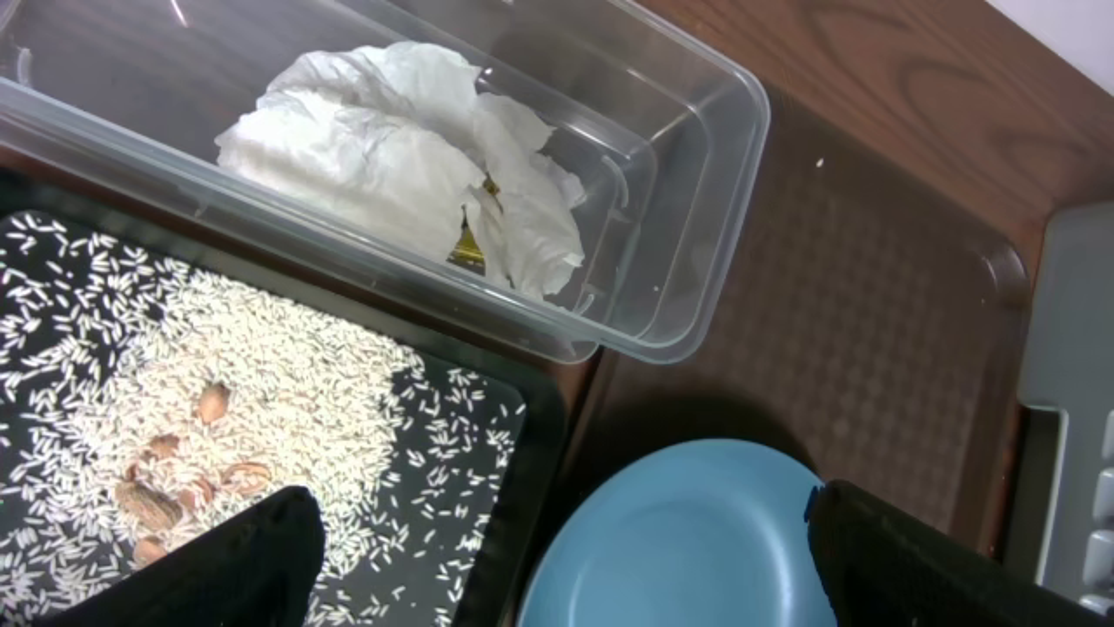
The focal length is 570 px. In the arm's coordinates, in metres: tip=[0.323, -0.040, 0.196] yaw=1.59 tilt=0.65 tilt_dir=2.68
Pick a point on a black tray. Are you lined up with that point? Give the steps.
Black tray: pixel (500, 546)
Where the gripper would land, going straight down: (427, 421)
Gap right in the image ~ 0.039 m
Gap up in the image ~ -0.064 m
Image right, in the arm's axes = (cos(yaw), sin(yaw)) = (cos(1.59), sin(1.59)) = (-0.019, 1.000)
Image up, in the arm's axes = (-sin(yaw), cos(yaw)) = (-1.000, -0.019)
Move = gap right * image right + gap up * image up = 0.039 * (-0.019, 1.000) + (-0.064) * (-1.000, -0.019) = (0.063, 0.040) m
New position = tip + move = (0.323, -0.040) + (0.063, 0.040) = (0.386, 0.000) m
Distance to move = sqrt(0.063**2 + 0.040**2) = 0.075 m
Lined up (within 0.02 m)? 0.075 >= 0.02, so no
